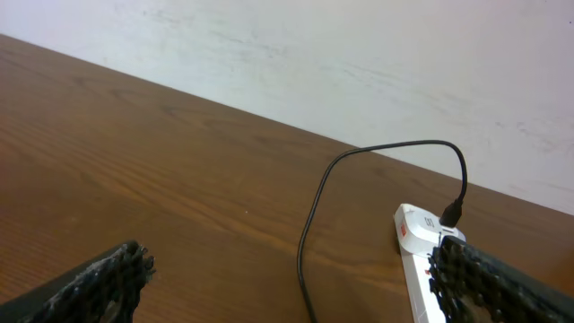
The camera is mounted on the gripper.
Operator: The white adapter: still ahead of the fingertips after they advance 100 mm in the direction they face? Yes or no?
Robot: Yes
Operator: State whether the white adapter appears left or right of the gripper. Reply in plain English.
Robot: The lateral correction needed for the white adapter is to the right.
